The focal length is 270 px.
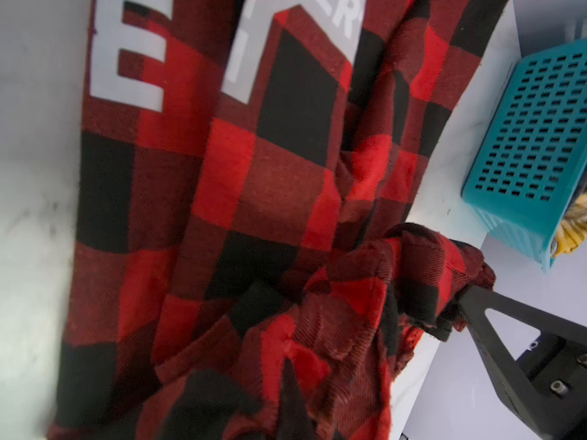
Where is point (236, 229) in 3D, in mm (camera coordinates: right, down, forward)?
(-27, 4, 126)

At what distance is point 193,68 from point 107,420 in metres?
0.150

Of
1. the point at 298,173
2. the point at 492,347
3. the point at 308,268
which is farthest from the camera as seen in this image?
the point at 492,347

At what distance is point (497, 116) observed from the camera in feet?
1.278

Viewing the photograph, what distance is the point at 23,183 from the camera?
0.089 metres

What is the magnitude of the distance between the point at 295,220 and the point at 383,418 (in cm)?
8.8

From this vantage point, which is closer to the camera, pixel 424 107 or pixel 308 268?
pixel 308 268

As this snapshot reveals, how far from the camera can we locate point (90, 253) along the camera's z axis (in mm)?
103

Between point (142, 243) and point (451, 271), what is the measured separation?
0.182 meters

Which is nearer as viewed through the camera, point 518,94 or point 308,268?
point 308,268

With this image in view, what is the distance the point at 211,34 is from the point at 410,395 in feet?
2.232

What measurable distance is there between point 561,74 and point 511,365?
1.119 feet

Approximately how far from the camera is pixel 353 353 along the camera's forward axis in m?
0.107

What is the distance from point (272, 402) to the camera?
2.84 inches

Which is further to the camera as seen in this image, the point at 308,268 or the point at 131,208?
the point at 308,268

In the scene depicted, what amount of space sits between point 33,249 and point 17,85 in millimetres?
53

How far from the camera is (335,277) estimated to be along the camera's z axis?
0.426 ft

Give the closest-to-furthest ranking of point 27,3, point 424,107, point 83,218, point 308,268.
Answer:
point 27,3
point 83,218
point 308,268
point 424,107

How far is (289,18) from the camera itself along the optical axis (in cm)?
10.8

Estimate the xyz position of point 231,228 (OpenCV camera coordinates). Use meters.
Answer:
(-0.029, 0.004, 0.124)

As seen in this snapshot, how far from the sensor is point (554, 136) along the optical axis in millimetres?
330

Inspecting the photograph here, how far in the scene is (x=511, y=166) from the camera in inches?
14.23

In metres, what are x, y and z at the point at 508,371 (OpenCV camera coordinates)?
(0.132, 0.087, 0.179)
